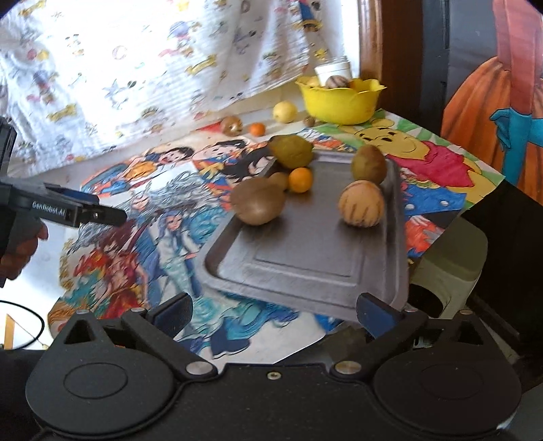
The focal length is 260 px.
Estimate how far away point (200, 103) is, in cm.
47.7
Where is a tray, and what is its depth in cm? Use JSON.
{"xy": [306, 261], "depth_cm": 25.2}
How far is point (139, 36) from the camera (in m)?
0.32
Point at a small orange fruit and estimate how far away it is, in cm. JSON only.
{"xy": [300, 178], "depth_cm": 33.0}
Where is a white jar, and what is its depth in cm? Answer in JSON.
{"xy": [336, 66], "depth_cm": 44.7}
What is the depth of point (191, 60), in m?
0.40
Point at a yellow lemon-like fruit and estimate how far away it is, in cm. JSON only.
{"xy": [285, 111], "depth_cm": 54.2}
